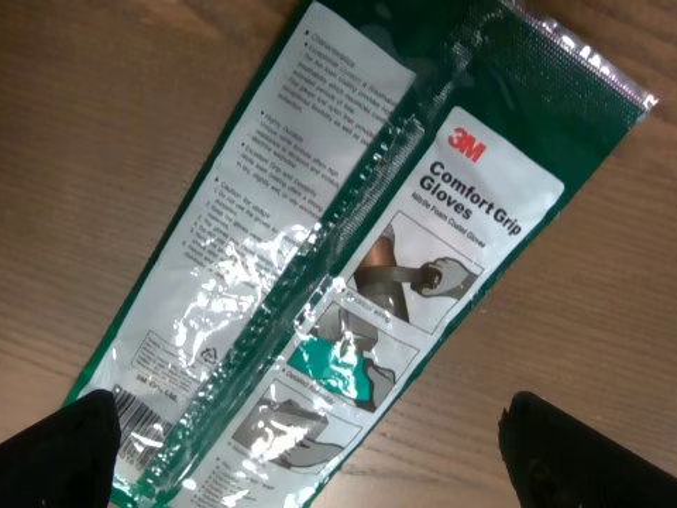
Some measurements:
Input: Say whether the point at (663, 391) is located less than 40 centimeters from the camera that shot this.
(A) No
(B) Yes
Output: (B) Yes
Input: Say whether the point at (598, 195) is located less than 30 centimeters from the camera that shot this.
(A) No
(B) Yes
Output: (B) Yes
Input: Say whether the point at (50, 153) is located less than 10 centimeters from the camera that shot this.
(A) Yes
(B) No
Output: (B) No
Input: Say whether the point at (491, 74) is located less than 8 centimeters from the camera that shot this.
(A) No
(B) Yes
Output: (A) No
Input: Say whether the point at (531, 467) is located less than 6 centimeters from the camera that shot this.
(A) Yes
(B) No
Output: (B) No
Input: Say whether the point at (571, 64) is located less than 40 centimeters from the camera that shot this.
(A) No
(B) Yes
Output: (B) Yes
